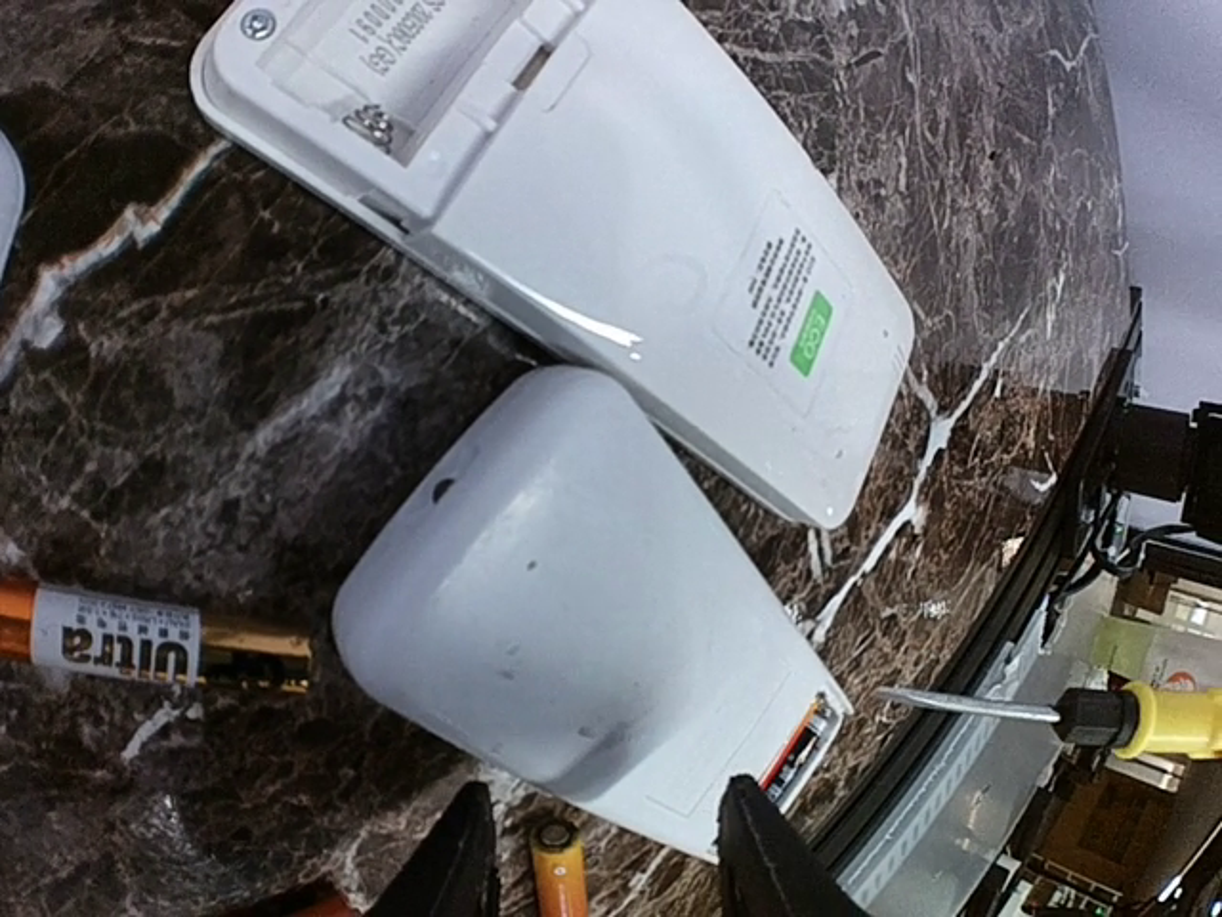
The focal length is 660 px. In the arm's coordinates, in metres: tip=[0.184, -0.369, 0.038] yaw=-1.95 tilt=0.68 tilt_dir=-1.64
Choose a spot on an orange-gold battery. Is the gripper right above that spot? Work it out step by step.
Orange-gold battery: at (558, 858)
Going straight down, the gripper lands at: (586, 788)
Error right in the image ~ 0.000 m
Error up in the image ~ -0.025 m
Image right, in the arm's axes = (cos(yaw), sin(yaw)) = (cos(-1.95), sin(-1.95)) = (-0.370, -0.929)
Image up, in the arm's axes = (-sin(yaw), cos(yaw)) = (0.929, -0.370)
Move = error right * image right + error up * image up = 0.000 * (-0.370, -0.929) + (-0.025) * (0.929, -0.370) = (-0.023, 0.009) m
Target = tip + move = (0.184, -0.369) + (-0.023, 0.009) = (0.161, -0.360) m
Distance to move = sqrt((-0.023)**2 + 0.009**2) = 0.025 m
Lined up (within 0.02 m)? 0.025 >= 0.02, so no
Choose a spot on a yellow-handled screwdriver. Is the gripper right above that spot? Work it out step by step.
Yellow-handled screwdriver: at (1135, 721)
Going straight down, the gripper lands at: (586, 788)
Error right in the image ~ 0.103 m
Error up in the image ~ -0.010 m, ignoring height (the point only appears above the landing spot because of the viewpoint)
Image right, in the arm's axes = (cos(yaw), sin(yaw)) = (cos(-1.95), sin(-1.95)) = (-0.370, -0.929)
Image up, in the arm's axes = (-sin(yaw), cos(yaw)) = (0.929, -0.370)
Move = error right * image right + error up * image up = 0.103 * (-0.370, -0.929) + (-0.010) * (0.929, -0.370) = (-0.047, -0.092) m
Target = tip + move = (0.184, -0.369) + (-0.047, -0.092) = (0.137, -0.461) m
Distance to move = sqrt((-0.047)**2 + (-0.092)**2) = 0.103 m
Lined up (within 0.02 m)? 0.103 >= 0.02, so no
